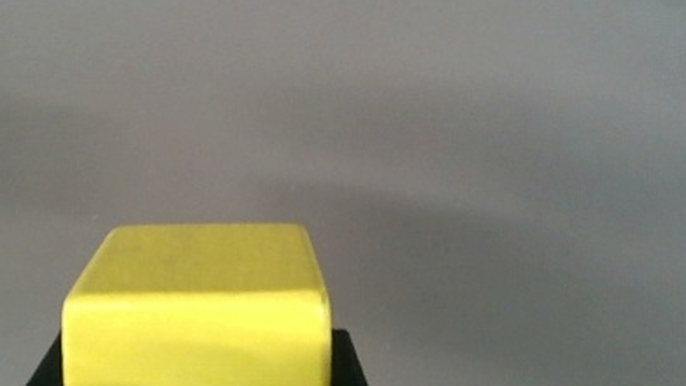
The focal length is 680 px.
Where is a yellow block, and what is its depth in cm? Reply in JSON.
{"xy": [199, 334], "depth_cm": 12.9}
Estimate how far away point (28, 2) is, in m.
0.312
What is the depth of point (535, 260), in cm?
32.9
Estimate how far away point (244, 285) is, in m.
0.137
